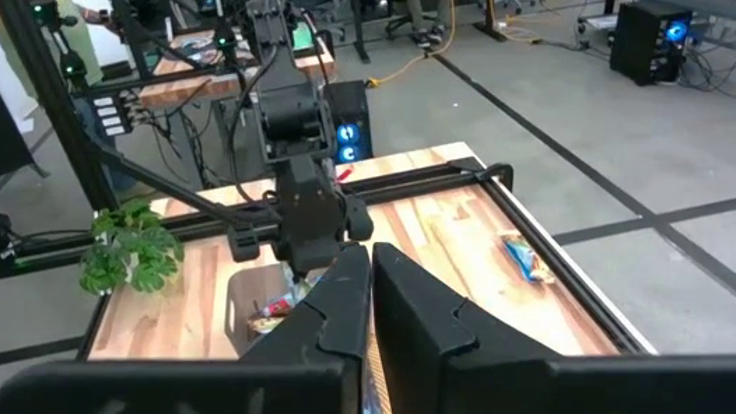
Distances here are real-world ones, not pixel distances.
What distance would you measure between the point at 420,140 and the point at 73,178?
2.35m

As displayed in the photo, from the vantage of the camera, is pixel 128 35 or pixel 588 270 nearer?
pixel 128 35

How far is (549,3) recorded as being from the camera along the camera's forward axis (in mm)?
5279

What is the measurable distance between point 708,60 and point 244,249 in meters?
3.83

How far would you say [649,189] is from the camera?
2.31 meters

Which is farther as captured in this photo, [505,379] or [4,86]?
[4,86]

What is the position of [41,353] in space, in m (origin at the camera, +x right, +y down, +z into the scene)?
(-1.334, 0.599, 1.774)

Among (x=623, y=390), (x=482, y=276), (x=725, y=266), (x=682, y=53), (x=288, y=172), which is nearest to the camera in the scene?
(x=623, y=390)

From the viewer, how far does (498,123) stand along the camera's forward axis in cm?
305.4

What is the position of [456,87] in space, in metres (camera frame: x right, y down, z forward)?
(0.707, -0.964, 3.685)

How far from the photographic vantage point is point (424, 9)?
4766mm

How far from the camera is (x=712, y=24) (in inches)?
125.65

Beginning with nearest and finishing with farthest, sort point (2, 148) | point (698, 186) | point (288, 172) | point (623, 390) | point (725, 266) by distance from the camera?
point (623, 390) → point (288, 172) → point (725, 266) → point (698, 186) → point (2, 148)

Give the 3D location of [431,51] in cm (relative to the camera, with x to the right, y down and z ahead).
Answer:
(61.8, -153.2, 446.0)

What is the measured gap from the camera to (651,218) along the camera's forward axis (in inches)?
83.79

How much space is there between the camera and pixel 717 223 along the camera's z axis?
81.31 inches

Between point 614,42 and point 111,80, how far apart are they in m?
3.44

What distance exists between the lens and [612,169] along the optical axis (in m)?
2.49

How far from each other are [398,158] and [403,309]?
0.98 meters

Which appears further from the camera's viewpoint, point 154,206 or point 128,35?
point 128,35

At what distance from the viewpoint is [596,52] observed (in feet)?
13.15

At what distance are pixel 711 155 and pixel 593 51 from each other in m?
1.90

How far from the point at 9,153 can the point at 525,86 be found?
385.7 centimetres
